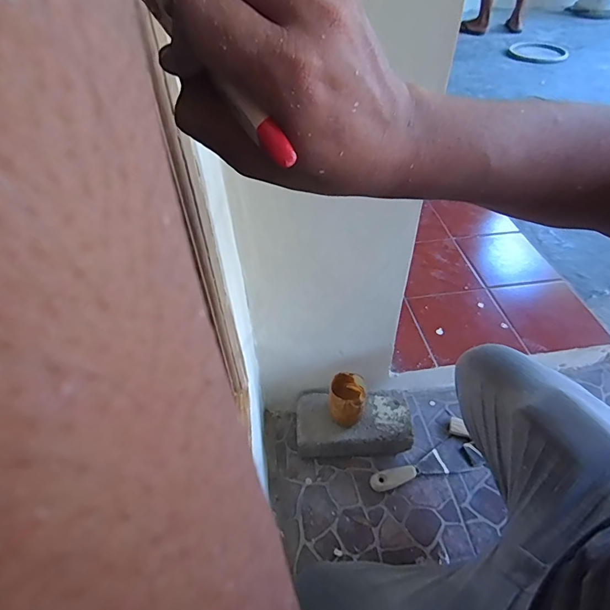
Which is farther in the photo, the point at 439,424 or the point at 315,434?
the point at 439,424

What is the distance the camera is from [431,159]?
7.94 inches

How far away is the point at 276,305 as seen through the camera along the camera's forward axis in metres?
0.638

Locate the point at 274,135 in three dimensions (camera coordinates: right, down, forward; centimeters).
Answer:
(-1.2, -6.5, 16.0)

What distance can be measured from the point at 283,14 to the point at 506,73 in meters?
2.353

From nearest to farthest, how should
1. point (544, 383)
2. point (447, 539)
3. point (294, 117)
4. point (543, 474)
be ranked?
point (294, 117) → point (543, 474) → point (544, 383) → point (447, 539)

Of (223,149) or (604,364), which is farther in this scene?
(604,364)

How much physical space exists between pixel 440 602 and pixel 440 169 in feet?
1.459

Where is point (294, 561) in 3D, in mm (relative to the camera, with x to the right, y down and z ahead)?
(-16, 394, 637)

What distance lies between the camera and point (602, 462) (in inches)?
17.92

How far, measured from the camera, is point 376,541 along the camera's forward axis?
66.0 centimetres

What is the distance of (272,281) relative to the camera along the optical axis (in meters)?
0.603

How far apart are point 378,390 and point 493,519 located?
0.921ft

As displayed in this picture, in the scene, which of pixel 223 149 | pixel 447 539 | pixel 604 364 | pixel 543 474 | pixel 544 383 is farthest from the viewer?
pixel 604 364

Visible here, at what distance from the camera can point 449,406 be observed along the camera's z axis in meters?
0.824

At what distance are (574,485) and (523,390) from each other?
130mm

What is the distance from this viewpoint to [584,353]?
0.890m

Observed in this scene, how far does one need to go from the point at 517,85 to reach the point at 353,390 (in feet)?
6.106

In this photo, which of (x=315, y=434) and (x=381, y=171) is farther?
(x=315, y=434)

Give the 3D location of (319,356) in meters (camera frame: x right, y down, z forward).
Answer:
(0.026, 0.091, 0.732)

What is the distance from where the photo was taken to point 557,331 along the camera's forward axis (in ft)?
2.970

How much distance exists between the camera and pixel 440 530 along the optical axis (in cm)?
67.0

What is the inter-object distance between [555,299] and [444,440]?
1.479 feet
